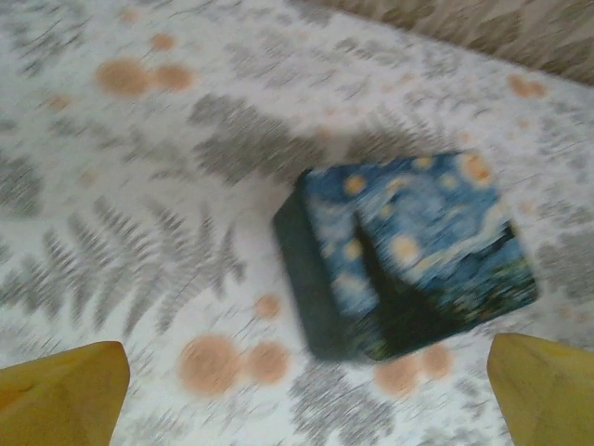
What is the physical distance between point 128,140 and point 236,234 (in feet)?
0.37

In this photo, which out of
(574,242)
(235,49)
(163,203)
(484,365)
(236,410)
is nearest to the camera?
(236,410)

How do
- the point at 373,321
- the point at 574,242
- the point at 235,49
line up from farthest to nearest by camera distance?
the point at 574,242 → the point at 235,49 → the point at 373,321

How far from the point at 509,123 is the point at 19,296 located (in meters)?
0.54

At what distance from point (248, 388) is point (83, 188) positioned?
18.4cm

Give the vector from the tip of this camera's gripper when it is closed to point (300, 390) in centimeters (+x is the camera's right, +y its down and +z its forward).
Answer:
(-0.2, 8.6, 16.7)

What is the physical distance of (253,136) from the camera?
0.32 meters

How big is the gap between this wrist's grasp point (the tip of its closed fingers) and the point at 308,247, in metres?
0.15

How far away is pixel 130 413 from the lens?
0.22 meters

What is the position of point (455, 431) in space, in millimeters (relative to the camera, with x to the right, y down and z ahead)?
(126, 168, 290)

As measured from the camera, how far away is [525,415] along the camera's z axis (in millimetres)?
80

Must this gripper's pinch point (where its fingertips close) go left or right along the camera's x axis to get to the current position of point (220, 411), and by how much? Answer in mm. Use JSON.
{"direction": "left", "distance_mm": 55}

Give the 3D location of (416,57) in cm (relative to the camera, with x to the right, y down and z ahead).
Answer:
(14.4, -20.6, 44.4)

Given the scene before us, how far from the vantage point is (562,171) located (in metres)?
0.47

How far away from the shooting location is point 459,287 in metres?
0.25

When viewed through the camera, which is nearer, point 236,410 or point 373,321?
point 373,321

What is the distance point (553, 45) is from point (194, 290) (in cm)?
59.0

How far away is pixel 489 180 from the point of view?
0.29 metres

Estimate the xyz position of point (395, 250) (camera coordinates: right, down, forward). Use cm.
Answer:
(6.3, 1.8, 23.9)

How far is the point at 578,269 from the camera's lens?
410 mm

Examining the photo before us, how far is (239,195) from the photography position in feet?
0.98

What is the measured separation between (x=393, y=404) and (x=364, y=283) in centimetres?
12.4

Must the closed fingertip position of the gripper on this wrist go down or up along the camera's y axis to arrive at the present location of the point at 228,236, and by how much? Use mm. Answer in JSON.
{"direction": "up", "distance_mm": 24}

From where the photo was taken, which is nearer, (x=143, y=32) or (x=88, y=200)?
(x=88, y=200)

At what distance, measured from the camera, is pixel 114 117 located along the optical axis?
0.28 m

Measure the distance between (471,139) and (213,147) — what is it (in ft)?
0.99

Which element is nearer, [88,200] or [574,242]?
[88,200]
